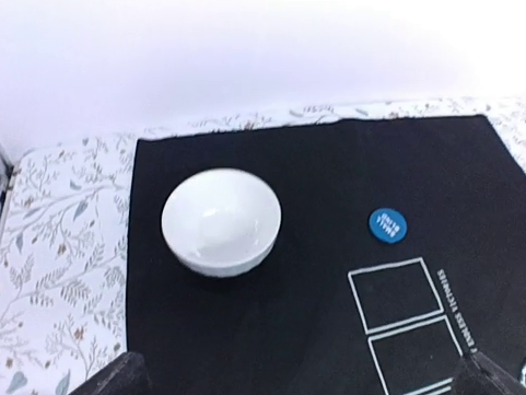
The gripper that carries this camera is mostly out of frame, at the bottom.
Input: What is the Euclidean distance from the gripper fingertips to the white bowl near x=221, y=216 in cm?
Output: 32.6 centimetres
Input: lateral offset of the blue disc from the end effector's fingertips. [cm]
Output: Right 10.6 centimetres
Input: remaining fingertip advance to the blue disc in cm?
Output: 32.9 centimetres
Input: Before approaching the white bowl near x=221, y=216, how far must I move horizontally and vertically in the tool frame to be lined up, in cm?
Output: Left 8.8 centimetres and down 11.5 centimetres
